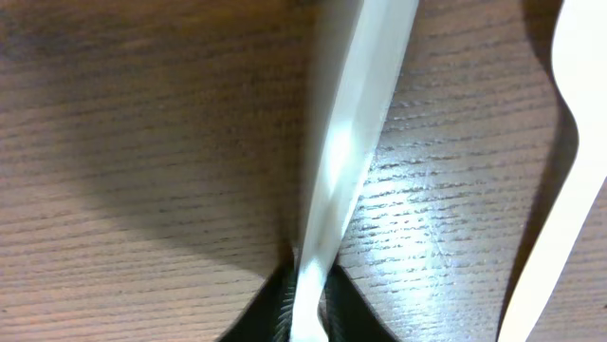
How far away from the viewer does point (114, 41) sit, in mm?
64
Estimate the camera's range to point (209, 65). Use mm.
66
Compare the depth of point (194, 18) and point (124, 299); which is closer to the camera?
point (194, 18)
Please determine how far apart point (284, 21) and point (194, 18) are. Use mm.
18
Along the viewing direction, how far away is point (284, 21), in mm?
62
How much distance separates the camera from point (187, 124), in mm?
73
